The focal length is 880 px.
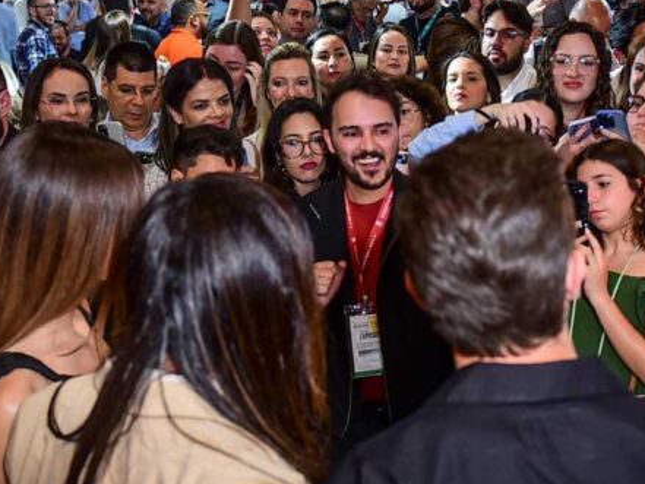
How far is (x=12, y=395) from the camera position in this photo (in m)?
1.44

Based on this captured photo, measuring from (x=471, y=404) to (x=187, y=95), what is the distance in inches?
91.0

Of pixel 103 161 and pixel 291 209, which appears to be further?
pixel 103 161

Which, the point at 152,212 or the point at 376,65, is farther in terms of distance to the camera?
the point at 376,65

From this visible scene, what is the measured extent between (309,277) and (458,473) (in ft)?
1.18

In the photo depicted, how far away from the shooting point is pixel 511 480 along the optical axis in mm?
1013

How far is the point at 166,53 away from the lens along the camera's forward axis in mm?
5753

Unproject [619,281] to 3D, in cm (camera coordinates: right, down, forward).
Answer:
(74, 10, 216)

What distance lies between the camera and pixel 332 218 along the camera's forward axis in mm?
2513

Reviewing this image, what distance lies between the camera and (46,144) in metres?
1.58

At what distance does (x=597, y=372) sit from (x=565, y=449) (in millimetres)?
111

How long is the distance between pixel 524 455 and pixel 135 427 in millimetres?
498

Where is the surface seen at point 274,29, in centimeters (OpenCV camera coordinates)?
(-30, -131, 547)

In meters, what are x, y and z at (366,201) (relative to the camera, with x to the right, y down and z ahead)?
(0.12, -0.12, 2.50)

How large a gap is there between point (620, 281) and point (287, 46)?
6.83ft

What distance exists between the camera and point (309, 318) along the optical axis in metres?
1.25

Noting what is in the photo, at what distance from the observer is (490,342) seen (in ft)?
3.53

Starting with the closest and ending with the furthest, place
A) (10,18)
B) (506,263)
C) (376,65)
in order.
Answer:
(506,263) → (376,65) → (10,18)

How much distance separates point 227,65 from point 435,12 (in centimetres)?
205

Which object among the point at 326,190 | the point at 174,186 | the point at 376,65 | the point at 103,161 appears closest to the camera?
the point at 174,186

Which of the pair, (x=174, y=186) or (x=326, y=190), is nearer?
(x=174, y=186)

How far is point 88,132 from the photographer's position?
167cm

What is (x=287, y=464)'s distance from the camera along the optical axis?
3.85 ft
